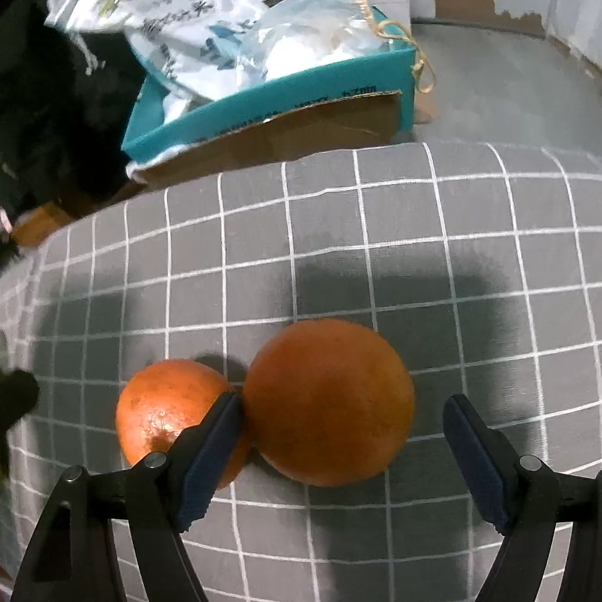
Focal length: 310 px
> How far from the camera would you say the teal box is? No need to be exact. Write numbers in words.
ten inches
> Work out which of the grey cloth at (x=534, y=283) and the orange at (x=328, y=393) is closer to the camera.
the orange
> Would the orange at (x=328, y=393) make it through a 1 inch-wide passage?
no
